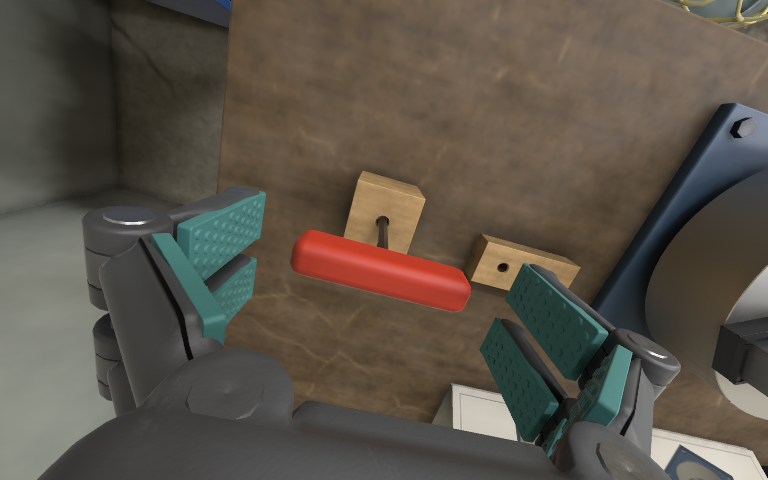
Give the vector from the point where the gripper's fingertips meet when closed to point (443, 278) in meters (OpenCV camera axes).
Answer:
(0.027, 0.000, 0.001)

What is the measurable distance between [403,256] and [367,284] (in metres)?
0.023

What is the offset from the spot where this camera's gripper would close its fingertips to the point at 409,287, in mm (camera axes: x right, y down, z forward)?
(11, 4, -1)

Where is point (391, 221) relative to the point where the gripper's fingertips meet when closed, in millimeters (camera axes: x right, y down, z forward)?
(5, -31, 80)

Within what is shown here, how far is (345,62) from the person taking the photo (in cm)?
21.4

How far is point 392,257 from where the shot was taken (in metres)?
0.132

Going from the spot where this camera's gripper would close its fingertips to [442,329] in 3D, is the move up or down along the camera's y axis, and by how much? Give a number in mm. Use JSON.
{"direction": "down", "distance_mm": 78}

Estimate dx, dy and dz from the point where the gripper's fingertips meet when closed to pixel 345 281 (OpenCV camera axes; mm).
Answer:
(-17, 1, -2)

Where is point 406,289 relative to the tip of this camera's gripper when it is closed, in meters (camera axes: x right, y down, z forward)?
(0.010, 0.004, 0.000)

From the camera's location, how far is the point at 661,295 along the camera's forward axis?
246 mm

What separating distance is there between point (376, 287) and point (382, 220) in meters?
0.083

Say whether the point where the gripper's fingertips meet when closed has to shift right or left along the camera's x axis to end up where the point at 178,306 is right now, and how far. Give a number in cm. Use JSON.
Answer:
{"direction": "left", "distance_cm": 3.4}

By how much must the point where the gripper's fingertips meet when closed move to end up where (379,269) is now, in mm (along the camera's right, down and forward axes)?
(-2, -5, -3)

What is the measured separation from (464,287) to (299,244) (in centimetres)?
7.6

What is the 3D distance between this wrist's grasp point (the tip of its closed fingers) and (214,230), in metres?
0.070

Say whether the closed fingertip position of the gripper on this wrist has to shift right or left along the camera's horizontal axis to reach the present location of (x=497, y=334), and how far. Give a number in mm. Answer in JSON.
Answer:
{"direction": "right", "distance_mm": 51}

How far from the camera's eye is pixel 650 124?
231 millimetres

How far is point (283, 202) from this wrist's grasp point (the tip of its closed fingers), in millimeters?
163

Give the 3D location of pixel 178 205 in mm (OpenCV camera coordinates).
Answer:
(-762, -128, 1051)

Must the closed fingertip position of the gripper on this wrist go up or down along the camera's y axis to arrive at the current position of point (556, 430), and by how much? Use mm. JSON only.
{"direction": "down", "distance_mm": 40}
